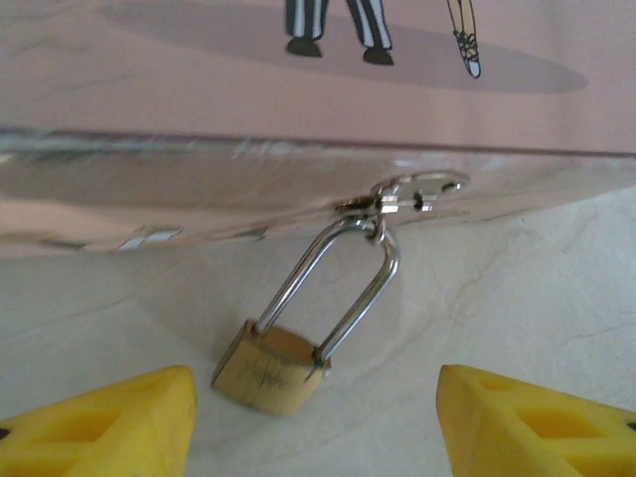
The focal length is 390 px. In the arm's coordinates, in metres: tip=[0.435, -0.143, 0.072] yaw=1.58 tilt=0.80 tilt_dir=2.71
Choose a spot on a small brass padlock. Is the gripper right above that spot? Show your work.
Small brass padlock: pixel (269, 367)
Spot straight below the gripper: (280, 378)
Error right in the picture ≈ -0.003 m
Error up in the picture ≈ 0.003 m
Picture right, in the arm's axes = (cos(yaw), sin(yaw)) = (cos(1.58), sin(1.58)) = (-0.009, 1.000)
Picture up, in the arm's axes = (-sin(yaw), cos(yaw)) = (-1.000, -0.009)
Move = error right · picture right + error up · picture up = -0.003 · (-0.009, 1.000) + 0.003 · (-1.000, -0.009) = (-0.003, -0.003) m
Target = tip + move = (0.435, -0.143) + (-0.003, -0.003) = (0.432, -0.146) m
Length of the move = √((-0.003)² + (-0.003)²) = 0.004 m
Lined up (within 0.02 m)? 0.004 < 0.02, so yes
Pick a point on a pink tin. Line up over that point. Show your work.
Pink tin: pixel (299, 169)
Spot straight below the gripper: (280, 378)
Error right in the picture ≈ -0.017 m (measured in the arm's xy plane; from this camera angle, the point appears right of the landing spot)
Error up in the picture ≈ 0.039 m
Picture right, in the arm's axes = (cos(yaw), sin(yaw)) = (cos(1.58), sin(1.58)) = (-0.009, 1.000)
Picture up, in the arm's axes = (-sin(yaw), cos(yaw)) = (-1.000, -0.009)
Move = error right · picture right + error up · picture up = -0.017 · (-0.009, 1.000) + 0.039 · (-1.000, -0.009) = (-0.039, -0.017) m
Target = tip + move = (0.435, -0.143) + (-0.039, -0.017) = (0.396, -0.160) m
Length of the move = √((-0.039)² + (-0.017)²) = 0.043 m
Lined up already (within 0.02 m)? 0.043 ≥ 0.02, so no
